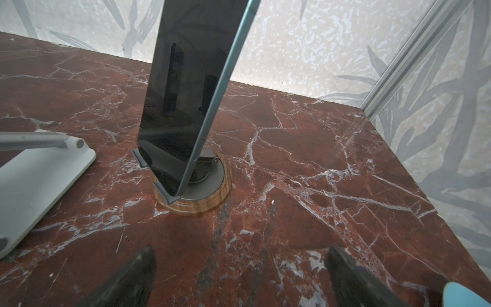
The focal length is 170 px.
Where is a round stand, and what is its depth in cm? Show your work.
Pixel: (205, 195)
Opposite edges: (167, 208), (231, 168)
Apparent size = √((231 − 167)² + (208 − 168)²) = 75 px
True size ≈ 8.2 cm
Depth = focal length × true size / apparent size = 170 × 8.2 / 75 = 18.6 cm
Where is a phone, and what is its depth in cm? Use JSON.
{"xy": [203, 29], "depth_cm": 9.9}
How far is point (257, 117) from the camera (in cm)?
31.7
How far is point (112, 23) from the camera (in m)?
0.368
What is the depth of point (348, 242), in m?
0.191
